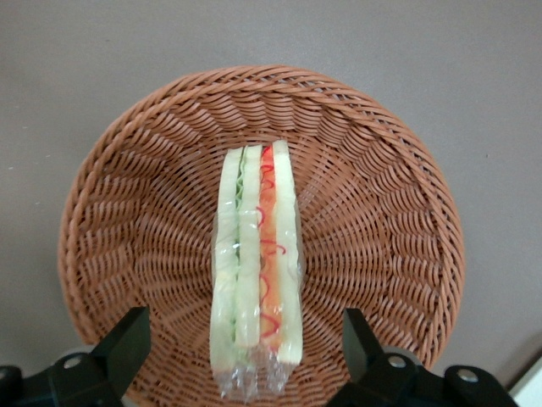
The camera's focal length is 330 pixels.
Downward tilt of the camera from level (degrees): 80
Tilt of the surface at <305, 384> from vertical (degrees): 31
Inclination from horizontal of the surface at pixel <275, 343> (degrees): 30
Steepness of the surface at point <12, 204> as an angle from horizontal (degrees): 0
